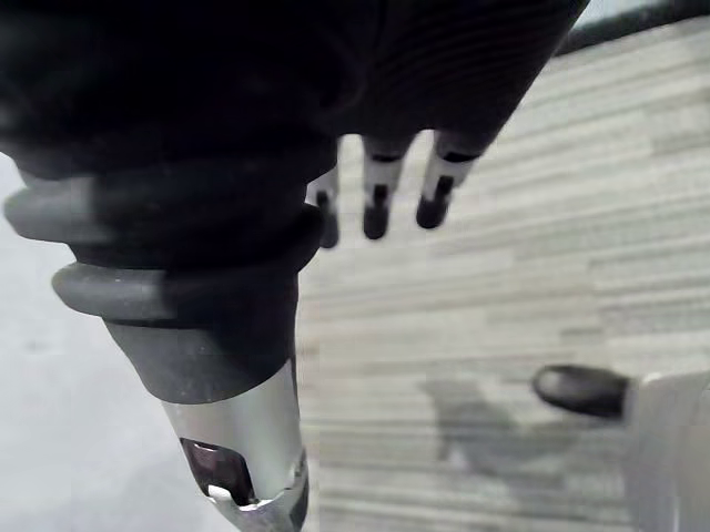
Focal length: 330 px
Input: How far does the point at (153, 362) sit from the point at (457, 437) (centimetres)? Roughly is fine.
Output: 62 centimetres
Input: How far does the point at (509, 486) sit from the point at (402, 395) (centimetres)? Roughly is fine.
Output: 21 centimetres
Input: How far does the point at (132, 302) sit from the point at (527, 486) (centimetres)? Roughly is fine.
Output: 65 centimetres
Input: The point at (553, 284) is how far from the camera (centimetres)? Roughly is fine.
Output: 58 centimetres
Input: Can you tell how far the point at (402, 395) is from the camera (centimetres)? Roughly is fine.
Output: 63 centimetres
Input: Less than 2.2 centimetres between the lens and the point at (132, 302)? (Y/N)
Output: N
